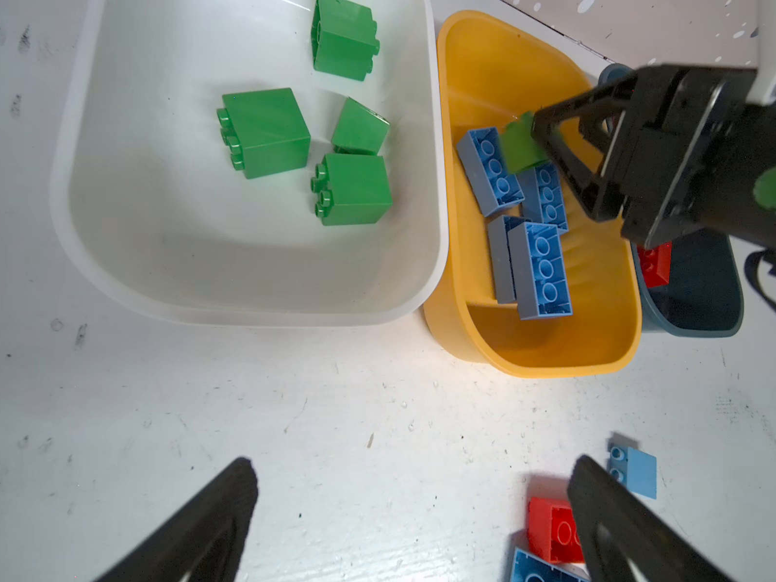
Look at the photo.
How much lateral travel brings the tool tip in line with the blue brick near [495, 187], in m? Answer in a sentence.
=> Relative to the jaws, the side-to-side position of the blue brick near [495, 187] is 0.07 meters right.
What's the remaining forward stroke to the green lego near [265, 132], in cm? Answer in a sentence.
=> Looking down the gripper's axis, the fingertips are behind the green lego near [265, 132] by 14 centimeters.
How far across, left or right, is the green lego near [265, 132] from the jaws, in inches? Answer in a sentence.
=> Lining my fingers up with the green lego near [265, 132] takes a sideways move of 3 inches left.
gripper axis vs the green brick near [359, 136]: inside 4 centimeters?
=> No
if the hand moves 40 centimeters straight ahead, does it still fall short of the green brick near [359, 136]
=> No
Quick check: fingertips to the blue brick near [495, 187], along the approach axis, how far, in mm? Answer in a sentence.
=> The along-axis distance from the fingertips to the blue brick near [495, 187] works out to 208 millimeters.
